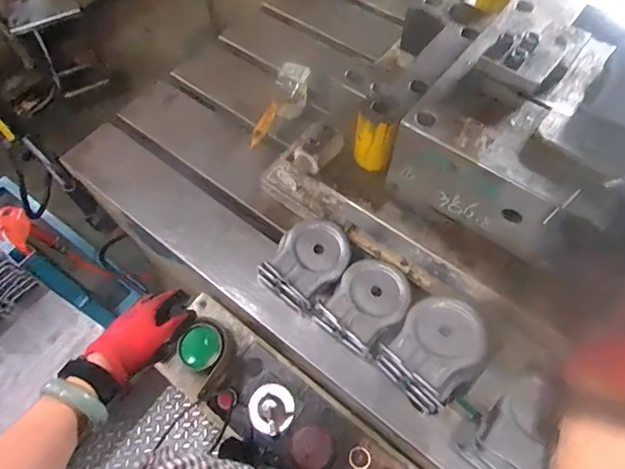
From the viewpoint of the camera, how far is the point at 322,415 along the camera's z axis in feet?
2.136

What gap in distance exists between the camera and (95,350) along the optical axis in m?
0.479

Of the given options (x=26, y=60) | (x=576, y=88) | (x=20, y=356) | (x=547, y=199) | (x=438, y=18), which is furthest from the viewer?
(x=26, y=60)

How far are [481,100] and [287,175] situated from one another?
256 mm

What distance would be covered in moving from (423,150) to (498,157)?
0.266 feet

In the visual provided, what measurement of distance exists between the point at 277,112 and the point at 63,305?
0.754 m

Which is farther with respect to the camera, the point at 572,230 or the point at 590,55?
the point at 590,55

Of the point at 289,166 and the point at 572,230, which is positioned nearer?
the point at 572,230

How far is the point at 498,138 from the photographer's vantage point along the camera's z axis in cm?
48.1

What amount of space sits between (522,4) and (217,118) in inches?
20.57

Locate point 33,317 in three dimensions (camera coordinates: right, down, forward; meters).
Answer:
(-0.692, 0.206, 1.062)

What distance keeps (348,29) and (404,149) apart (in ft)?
2.170

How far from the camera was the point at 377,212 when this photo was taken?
608 millimetres

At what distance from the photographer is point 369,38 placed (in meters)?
1.052

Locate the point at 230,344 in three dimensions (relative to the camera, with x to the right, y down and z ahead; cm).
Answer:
(-13.2, 17.6, 70.0)

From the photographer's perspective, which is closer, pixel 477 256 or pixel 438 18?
pixel 477 256

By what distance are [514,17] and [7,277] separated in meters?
1.142

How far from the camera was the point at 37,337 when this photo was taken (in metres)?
1.054

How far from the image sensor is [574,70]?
54.6 cm

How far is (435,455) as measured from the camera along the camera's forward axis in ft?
2.018

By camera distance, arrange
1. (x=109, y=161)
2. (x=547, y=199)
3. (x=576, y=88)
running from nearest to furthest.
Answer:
(x=547, y=199) → (x=576, y=88) → (x=109, y=161)

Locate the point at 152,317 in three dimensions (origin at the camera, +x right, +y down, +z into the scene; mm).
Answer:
(-194, 101, 524)

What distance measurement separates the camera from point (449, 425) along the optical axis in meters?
0.613
